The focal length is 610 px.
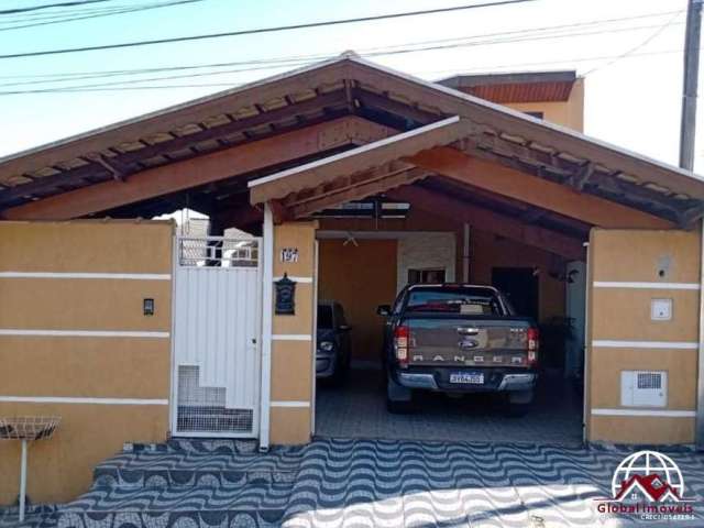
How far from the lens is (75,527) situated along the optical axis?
5.61 metres

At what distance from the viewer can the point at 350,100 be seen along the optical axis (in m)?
7.57

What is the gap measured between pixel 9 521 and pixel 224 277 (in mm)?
3721

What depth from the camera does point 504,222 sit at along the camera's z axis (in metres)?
9.62

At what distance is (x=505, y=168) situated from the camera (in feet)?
24.4

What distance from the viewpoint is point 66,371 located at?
7371mm

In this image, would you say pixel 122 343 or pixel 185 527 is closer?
pixel 185 527

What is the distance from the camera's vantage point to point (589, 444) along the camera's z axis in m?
7.25

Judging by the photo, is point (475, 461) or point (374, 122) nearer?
point (475, 461)

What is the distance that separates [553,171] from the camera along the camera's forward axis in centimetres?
727

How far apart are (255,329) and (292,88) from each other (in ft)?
9.38

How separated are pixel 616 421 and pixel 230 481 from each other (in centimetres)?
457

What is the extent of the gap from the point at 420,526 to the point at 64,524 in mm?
3277

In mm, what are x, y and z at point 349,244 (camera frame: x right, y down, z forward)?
(-62, -435, 13758)

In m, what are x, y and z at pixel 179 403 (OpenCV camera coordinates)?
(-2.09, 1.69, 7.38)

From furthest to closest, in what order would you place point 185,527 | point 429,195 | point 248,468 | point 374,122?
1. point 429,195
2. point 374,122
3. point 248,468
4. point 185,527

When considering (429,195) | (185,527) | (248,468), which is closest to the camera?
(185,527)

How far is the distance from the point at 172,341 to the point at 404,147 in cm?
359

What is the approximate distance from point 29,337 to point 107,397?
1.20 metres

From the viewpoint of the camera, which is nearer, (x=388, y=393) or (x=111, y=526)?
(x=111, y=526)

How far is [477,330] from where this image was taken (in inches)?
308

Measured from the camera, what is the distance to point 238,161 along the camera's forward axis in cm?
774

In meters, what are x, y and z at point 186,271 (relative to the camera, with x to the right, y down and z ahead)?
(-2.01, 0.09, 7.40)
